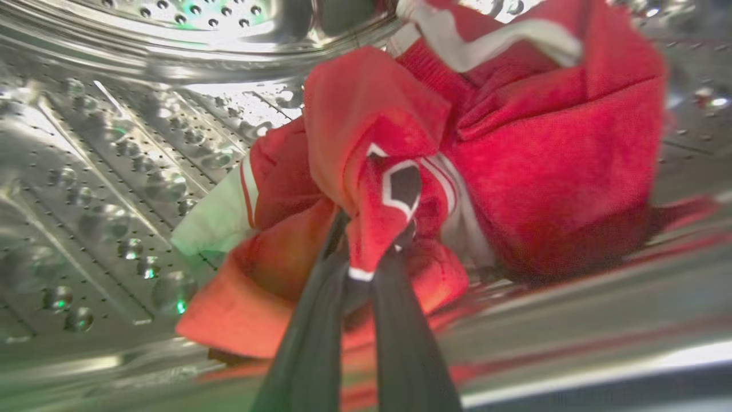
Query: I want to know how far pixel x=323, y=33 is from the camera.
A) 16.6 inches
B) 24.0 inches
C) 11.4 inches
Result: C) 11.4 inches
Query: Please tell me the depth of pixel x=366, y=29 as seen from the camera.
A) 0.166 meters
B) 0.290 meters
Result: B) 0.290 meters
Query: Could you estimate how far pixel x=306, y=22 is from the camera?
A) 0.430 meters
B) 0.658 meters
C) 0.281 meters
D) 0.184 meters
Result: C) 0.281 meters
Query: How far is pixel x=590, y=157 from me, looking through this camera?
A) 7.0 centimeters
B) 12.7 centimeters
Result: B) 12.7 centimeters
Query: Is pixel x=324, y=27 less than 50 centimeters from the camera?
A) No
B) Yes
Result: B) Yes
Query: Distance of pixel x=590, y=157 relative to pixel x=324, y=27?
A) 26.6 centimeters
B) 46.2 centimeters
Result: A) 26.6 centimeters
